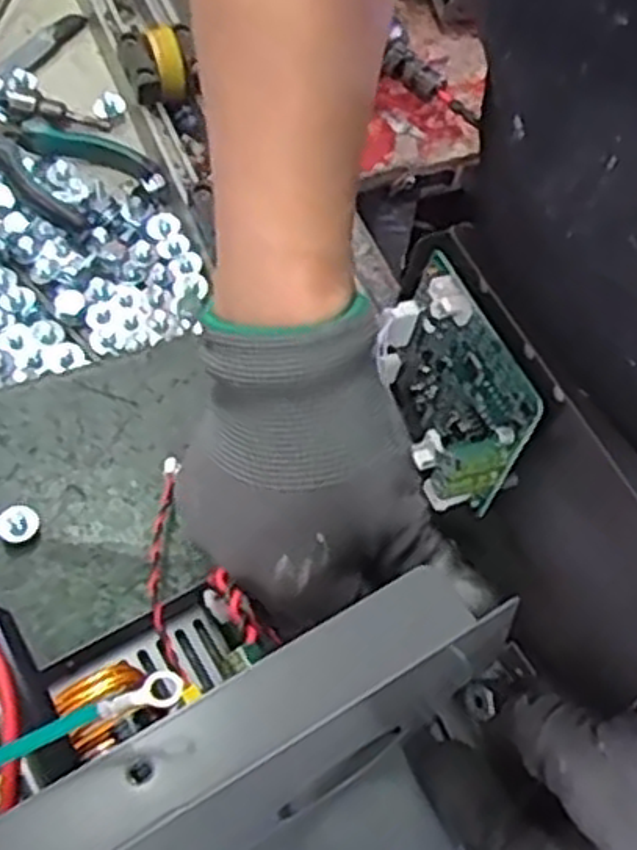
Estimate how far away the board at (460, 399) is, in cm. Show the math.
Opposite edges: (435, 250), (481, 515)
Actual span ≈ 9.0 cm
Apparent span = √((481 − 435)² + (515 − 250)²) = 269 px
Focal length ≈ 960 px
Depth = focal length × actual span ÷ apparent span = 960 × 9.0 ÷ 269 = 32.1 cm
